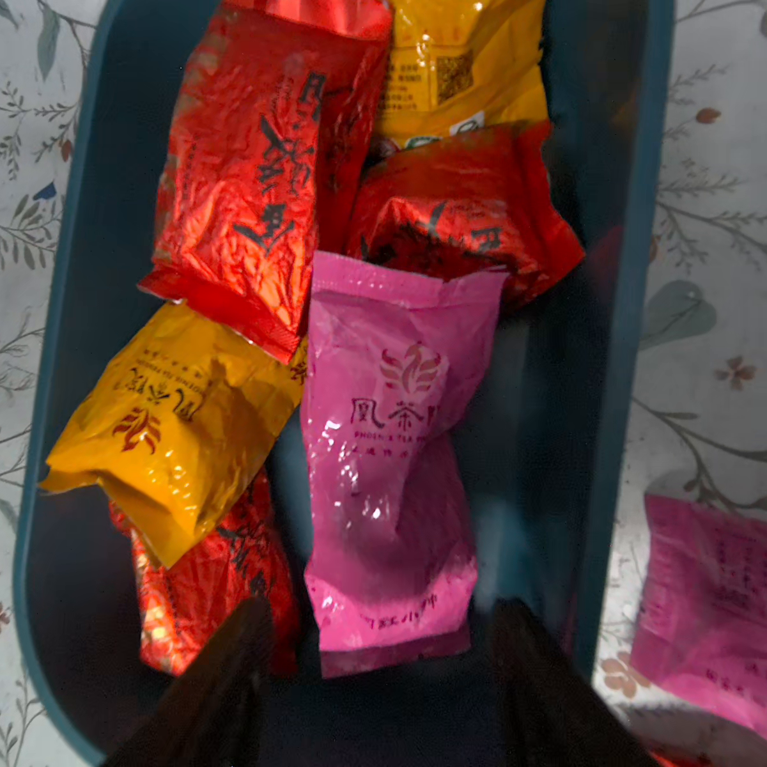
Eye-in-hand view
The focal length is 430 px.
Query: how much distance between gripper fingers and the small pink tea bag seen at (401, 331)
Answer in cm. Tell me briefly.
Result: Estimated at 6.5 centimeters.
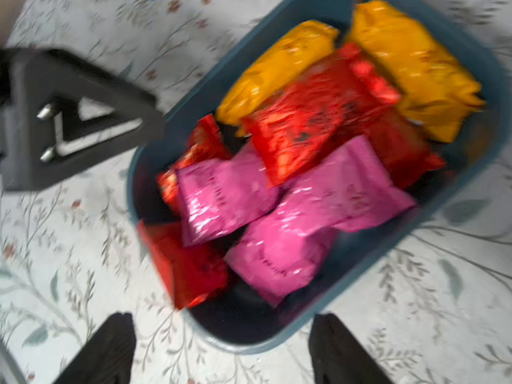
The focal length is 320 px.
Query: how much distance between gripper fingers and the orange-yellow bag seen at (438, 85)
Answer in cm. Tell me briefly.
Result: Estimated at 19.4 centimeters.
